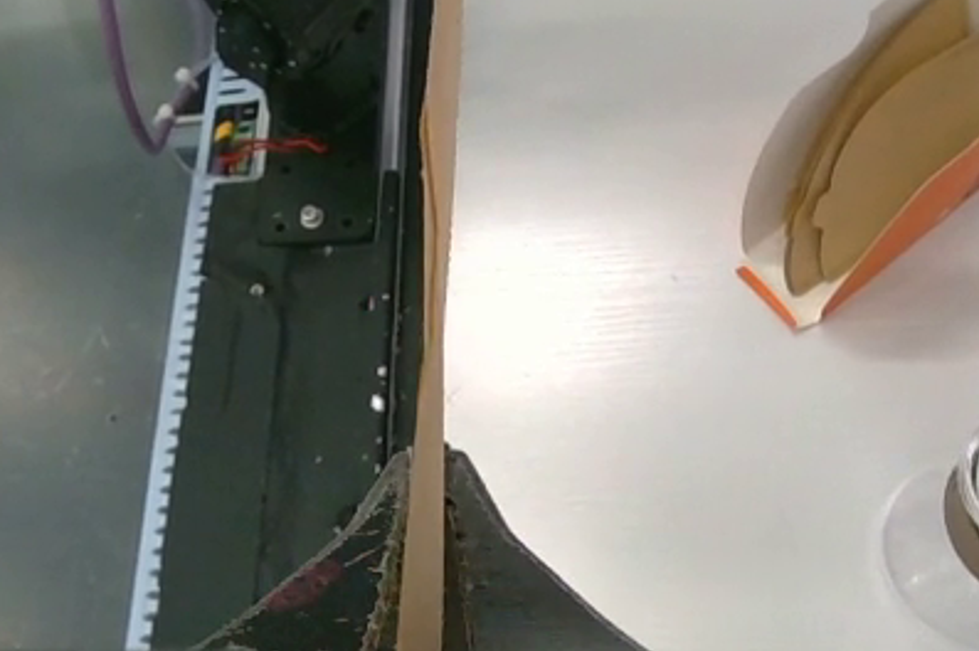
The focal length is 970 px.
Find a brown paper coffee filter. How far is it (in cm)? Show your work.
Location: (940, 107)
Opposite edges: (868, 114), (930, 174)
Size in pixels = √((930 − 868)² + (174 − 114)²) = 86 px
Real size ≈ 4.1 cm
Depth = focal length × real size ÷ size in pixels = 970 × 4.1 ÷ 86 = 46.2 cm
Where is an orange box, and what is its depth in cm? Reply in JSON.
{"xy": [886, 144], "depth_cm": 44.3}
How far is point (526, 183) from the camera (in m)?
0.56
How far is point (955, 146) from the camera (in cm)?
44.1
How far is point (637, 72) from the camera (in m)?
0.57
